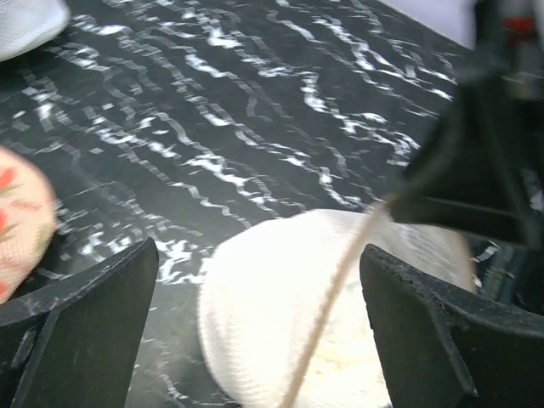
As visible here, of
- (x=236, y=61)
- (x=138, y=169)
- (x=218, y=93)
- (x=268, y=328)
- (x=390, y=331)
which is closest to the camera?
(x=390, y=331)

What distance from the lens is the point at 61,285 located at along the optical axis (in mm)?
96

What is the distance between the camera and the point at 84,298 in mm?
89

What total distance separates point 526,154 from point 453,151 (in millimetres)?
29

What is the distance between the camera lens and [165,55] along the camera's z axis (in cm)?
44.8

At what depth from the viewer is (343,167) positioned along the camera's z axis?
1.373ft

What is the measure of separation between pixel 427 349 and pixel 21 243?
30.2cm

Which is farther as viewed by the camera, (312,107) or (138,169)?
(312,107)

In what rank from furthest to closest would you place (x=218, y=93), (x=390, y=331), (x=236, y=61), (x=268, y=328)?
1. (x=236, y=61)
2. (x=218, y=93)
3. (x=268, y=328)
4. (x=390, y=331)

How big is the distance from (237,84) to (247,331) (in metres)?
0.310

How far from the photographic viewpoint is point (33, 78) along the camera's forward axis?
0.401 metres

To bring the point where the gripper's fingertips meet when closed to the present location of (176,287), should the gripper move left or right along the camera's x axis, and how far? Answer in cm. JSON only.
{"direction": "left", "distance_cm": 8.0}

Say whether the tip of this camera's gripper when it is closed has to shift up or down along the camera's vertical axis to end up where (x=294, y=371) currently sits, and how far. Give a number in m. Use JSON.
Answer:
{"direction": "down", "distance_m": 0.079}

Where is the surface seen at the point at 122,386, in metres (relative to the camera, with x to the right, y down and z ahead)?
(-0.047, 0.058, 0.113)

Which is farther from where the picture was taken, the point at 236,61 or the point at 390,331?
the point at 236,61

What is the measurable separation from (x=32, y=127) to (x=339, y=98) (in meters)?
0.351

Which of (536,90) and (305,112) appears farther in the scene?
(305,112)

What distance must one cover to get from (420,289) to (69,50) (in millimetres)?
478

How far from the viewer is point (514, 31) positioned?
5.36 inches

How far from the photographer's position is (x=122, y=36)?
449 mm

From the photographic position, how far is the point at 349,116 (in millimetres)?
454

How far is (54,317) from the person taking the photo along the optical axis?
76 millimetres

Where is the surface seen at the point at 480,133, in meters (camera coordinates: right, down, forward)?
(0.085, -0.029, 0.152)

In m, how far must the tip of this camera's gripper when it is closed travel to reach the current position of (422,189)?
0.102

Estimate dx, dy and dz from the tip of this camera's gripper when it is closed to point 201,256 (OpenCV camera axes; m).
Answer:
(-0.060, 0.029, 0.197)

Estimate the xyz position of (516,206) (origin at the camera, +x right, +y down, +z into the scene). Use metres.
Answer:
(0.113, 0.001, 0.172)

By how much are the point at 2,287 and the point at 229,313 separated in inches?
6.86
